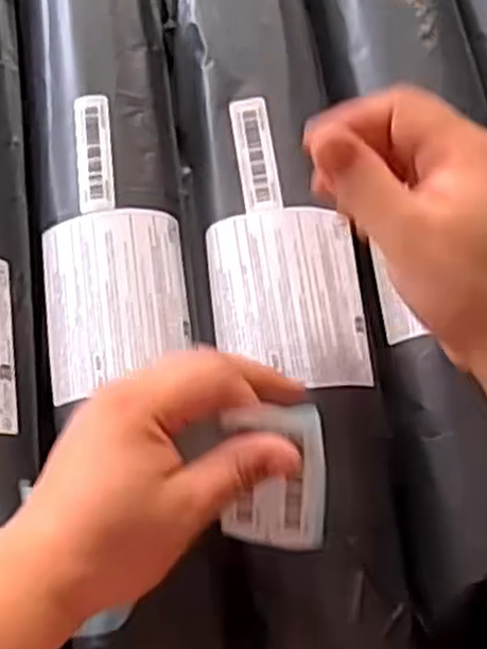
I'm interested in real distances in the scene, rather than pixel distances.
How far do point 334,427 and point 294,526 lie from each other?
0.217ft

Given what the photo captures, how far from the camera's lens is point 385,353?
1.538 feet

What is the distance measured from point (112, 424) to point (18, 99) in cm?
26.6

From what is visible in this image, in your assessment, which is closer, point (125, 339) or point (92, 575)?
point (92, 575)

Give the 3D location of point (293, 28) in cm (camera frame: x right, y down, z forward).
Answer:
(2.9, -17.4, 49.7)

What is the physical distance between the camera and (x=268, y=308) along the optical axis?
1.454 feet

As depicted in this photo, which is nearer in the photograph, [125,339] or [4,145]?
[125,339]

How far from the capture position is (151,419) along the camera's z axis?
1.101 ft

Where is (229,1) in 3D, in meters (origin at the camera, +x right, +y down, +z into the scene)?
(-0.008, -0.188, 0.490)

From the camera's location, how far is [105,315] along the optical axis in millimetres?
439

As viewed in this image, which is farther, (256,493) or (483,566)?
(483,566)

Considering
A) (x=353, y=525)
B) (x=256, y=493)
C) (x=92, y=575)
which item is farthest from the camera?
(x=353, y=525)

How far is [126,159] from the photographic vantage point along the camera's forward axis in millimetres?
465

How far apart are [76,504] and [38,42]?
301 millimetres

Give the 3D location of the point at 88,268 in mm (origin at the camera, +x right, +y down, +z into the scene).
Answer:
(-83, -30, 448)

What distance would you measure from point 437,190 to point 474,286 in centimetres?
4.2

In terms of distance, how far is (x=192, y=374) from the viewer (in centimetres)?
34.5

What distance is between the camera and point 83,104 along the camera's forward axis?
0.470 metres

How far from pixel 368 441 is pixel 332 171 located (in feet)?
0.516

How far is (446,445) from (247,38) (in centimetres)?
25.1

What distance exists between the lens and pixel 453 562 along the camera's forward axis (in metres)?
0.431

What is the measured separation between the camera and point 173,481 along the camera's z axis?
335 mm

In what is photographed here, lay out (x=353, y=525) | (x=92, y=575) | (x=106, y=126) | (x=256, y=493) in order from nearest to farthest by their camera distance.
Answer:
(x=92, y=575) < (x=256, y=493) < (x=353, y=525) < (x=106, y=126)
